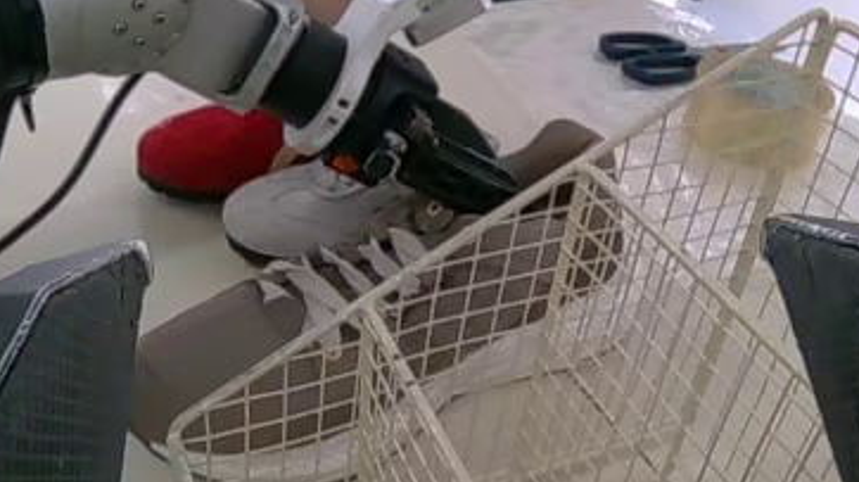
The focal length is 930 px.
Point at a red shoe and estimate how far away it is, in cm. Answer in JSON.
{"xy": [202, 153], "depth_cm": 55.1}
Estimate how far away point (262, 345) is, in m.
0.39
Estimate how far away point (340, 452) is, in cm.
41.1
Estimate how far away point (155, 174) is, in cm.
55.2
